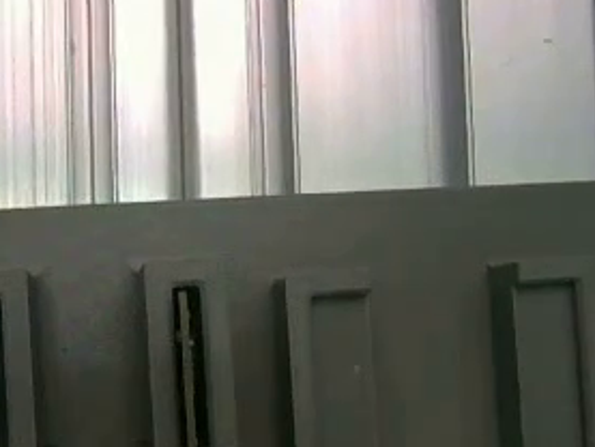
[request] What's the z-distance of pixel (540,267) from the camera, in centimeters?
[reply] Pixel (540,267) sits about 18.4 cm away.
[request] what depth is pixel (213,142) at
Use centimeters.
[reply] Somewhere near 18.9 cm.
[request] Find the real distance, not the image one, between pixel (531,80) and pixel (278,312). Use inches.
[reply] I'd say 3.2 in.
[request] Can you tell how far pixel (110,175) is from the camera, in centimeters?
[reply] About 18.4 cm.
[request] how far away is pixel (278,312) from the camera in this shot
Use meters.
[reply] Pixel (278,312) sits about 0.177 m away.
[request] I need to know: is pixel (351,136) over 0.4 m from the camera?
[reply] No.
